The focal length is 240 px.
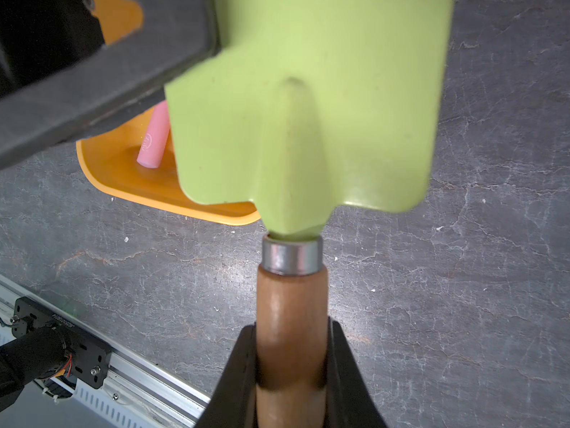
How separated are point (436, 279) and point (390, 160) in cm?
25.7

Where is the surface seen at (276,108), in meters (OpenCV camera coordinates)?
(-0.002, -0.024, 0.060)

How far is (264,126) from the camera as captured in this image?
0.204 feet

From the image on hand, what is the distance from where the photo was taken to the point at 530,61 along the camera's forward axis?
225 millimetres

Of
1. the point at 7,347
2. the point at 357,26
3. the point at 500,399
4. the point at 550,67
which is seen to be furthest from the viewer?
the point at 7,347

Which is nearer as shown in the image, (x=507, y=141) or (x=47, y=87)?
(x=47, y=87)

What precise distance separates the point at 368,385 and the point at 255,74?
1.109 feet

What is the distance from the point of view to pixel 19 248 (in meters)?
0.42

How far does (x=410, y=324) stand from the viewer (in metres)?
0.27

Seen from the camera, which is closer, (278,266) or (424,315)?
(278,266)

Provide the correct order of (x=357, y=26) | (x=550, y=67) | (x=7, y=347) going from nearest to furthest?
1. (x=357, y=26)
2. (x=550, y=67)
3. (x=7, y=347)

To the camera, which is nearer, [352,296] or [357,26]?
[357,26]

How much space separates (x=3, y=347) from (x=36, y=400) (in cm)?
17.4

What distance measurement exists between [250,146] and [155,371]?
429 mm

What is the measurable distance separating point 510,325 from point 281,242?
31.2 centimetres

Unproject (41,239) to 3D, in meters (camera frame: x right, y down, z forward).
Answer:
(-0.404, 0.040, 0.403)

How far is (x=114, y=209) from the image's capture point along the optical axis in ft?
1.18

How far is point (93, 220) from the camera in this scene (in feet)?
1.22

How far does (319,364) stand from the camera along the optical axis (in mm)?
70

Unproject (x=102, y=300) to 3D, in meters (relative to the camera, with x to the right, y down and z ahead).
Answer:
(-0.285, 0.126, 0.382)

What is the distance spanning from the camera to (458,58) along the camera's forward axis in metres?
0.24

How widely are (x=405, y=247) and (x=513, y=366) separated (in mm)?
154

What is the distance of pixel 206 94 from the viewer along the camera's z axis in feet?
0.20
